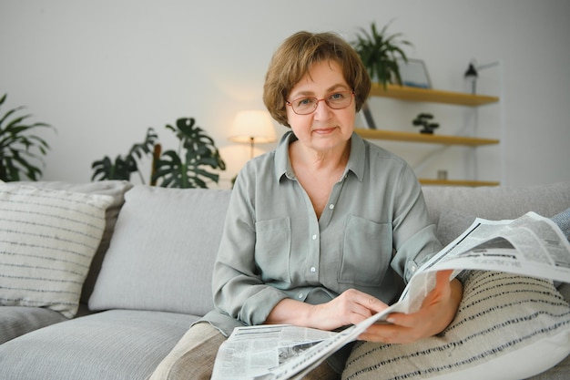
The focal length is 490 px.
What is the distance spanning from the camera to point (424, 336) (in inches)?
33.5

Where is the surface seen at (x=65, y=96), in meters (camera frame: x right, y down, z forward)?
(-1.51, -0.64, 3.39)

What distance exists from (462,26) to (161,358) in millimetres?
4318

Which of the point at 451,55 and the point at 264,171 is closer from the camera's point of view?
the point at 264,171

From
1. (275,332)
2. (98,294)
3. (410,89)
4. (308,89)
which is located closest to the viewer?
(275,332)

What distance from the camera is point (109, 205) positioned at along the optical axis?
5.79 ft

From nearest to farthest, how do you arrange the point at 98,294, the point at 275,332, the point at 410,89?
the point at 275,332
the point at 98,294
the point at 410,89

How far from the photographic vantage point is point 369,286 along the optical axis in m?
1.17

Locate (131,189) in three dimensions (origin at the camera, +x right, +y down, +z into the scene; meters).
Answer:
(-0.59, 0.00, 1.89)

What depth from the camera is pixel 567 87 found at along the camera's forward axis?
192 inches

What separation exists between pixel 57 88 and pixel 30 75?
189 millimetres

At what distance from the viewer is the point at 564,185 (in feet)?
4.94

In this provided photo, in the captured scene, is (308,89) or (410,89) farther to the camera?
(410,89)

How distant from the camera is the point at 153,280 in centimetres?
157

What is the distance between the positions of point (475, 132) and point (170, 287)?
3789 mm

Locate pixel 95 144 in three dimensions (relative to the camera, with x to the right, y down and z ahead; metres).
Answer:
(-1.32, -0.32, 3.45)

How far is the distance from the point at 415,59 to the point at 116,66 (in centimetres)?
249

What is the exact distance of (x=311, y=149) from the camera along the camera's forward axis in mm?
1245

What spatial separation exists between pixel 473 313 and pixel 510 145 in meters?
4.24

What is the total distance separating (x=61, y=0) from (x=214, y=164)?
1.80 meters

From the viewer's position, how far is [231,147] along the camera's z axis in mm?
3814

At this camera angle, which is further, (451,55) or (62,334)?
(451,55)

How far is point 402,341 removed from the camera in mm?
821
